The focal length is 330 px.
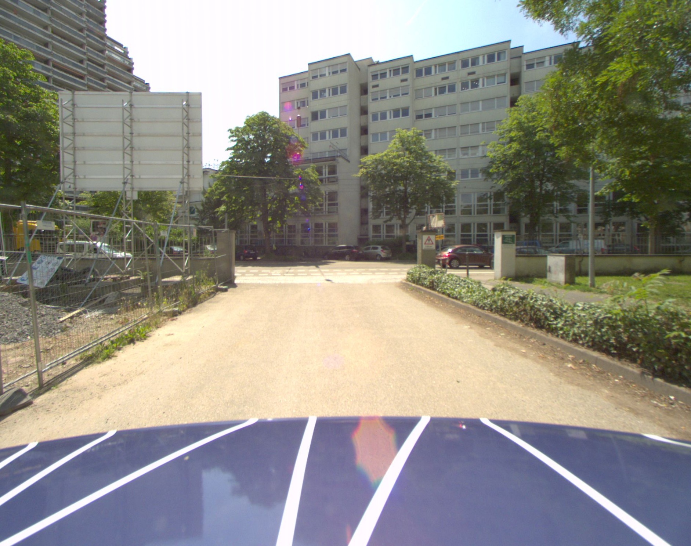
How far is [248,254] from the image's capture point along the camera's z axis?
98.5 feet

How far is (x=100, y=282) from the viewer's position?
9.62 meters

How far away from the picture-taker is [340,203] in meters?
39.2

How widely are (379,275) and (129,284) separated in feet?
40.2

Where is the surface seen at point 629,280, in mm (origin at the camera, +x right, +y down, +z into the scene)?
(10183, 213, 13284)

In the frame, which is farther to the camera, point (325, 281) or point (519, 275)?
point (325, 281)

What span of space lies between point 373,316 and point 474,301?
7.29 feet

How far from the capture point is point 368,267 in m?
22.9

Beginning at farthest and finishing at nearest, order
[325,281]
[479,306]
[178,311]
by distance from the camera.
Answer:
[325,281] → [178,311] → [479,306]

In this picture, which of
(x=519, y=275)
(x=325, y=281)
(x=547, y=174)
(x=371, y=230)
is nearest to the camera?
(x=519, y=275)

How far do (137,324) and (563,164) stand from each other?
9.41m

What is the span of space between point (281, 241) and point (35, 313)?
111ft

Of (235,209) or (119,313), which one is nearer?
(119,313)

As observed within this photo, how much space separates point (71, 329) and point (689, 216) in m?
49.8

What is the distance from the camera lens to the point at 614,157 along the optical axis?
5.27 meters

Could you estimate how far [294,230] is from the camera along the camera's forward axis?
133 ft

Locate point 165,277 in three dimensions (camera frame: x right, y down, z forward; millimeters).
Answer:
(-6615, 159, 11623)

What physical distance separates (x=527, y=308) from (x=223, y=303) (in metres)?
7.07

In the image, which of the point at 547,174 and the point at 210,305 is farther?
the point at 547,174

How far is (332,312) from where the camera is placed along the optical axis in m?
8.04

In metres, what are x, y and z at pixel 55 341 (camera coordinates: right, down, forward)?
(-5.20, 1.23, 5.57)

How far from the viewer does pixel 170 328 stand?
6.34 m

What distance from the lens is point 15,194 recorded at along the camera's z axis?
1364cm
